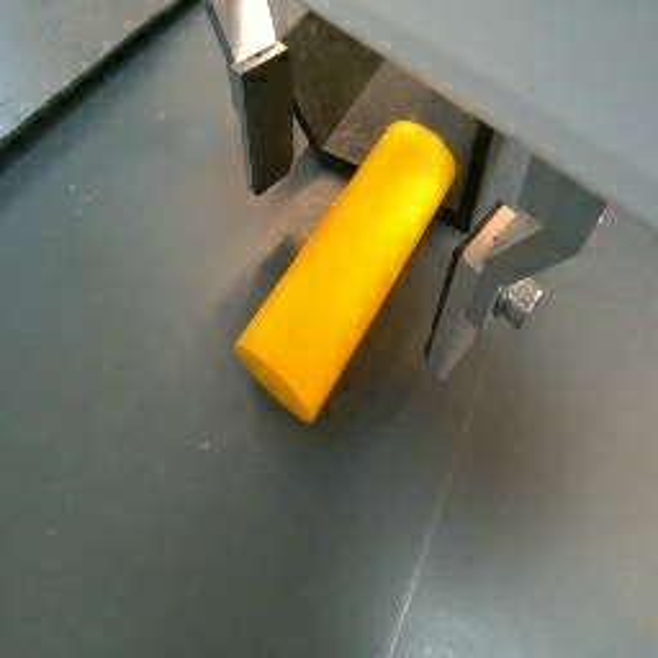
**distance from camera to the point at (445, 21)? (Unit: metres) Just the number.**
0.063

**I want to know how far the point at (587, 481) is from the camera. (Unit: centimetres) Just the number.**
13.0

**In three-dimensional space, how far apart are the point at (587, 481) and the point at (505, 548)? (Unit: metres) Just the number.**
0.034

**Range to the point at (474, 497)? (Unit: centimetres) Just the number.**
13.0

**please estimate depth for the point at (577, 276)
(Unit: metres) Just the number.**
0.166

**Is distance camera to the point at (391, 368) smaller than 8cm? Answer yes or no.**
no

